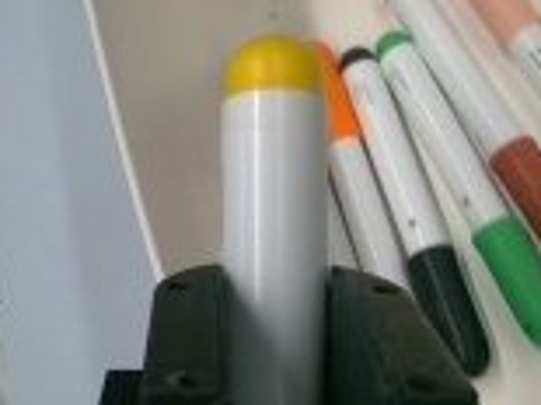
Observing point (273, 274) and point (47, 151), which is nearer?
point (273, 274)

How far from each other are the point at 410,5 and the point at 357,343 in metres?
0.24

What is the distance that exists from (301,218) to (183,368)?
0.097 feet

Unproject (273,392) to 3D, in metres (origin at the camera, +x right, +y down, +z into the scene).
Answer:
(0.000, 0.023, 0.092)

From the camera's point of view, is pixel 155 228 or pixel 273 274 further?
pixel 155 228

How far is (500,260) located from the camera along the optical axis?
26.6 centimetres

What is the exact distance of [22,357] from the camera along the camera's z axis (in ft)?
1.07

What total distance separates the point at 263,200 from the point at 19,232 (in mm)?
275

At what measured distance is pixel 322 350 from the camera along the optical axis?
0.10 metres

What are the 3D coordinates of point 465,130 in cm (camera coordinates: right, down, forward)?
(7.1, -2.6, 29.0)

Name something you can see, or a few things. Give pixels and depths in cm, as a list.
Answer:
- yellow marker (270, 221): 9.7 cm

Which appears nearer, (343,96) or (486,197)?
(486,197)

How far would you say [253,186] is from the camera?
99 mm

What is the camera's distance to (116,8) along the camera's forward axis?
19.8 centimetres

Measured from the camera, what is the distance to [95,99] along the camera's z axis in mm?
356

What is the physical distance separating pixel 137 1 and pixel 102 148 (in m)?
0.14

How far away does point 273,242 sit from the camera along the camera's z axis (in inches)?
3.79

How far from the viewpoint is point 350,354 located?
0.09m
